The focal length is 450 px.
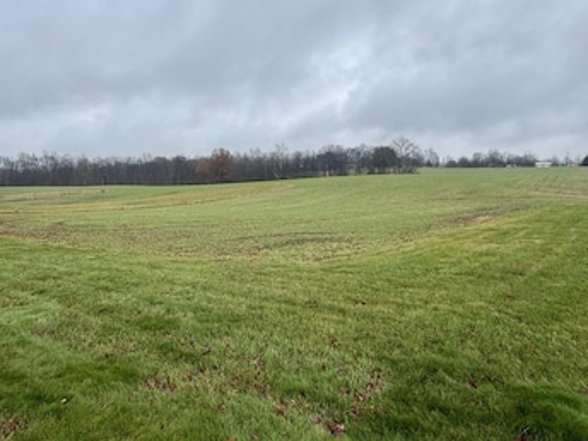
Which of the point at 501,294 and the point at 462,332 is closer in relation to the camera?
the point at 462,332

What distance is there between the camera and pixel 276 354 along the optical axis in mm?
6317

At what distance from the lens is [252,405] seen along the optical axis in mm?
4833

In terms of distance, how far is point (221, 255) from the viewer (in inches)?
669

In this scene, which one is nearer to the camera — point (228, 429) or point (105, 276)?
point (228, 429)

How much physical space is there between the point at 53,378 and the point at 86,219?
115 feet

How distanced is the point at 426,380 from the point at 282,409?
71.4 inches

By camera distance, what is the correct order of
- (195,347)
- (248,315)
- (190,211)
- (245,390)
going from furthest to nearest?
(190,211) > (248,315) > (195,347) > (245,390)

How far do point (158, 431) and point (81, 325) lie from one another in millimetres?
3764

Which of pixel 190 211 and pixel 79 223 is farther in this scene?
pixel 190 211

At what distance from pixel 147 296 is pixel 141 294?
223 mm

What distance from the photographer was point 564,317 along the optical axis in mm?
7770

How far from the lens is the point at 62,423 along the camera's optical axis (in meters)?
4.14

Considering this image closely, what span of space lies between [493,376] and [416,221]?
23.0m

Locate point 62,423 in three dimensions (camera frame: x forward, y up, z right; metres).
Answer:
(4.14, -1.95, -2.25)

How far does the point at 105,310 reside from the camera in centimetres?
796

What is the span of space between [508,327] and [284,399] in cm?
405

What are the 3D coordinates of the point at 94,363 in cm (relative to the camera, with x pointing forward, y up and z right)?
(562, -186, -263)

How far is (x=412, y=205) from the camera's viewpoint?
131ft

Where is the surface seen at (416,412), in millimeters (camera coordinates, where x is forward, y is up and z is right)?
(4801, -1957, 1198)

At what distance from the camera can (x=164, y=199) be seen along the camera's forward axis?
205 feet

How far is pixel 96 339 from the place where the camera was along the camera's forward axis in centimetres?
655

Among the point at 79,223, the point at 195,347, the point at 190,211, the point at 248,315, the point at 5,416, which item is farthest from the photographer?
the point at 190,211
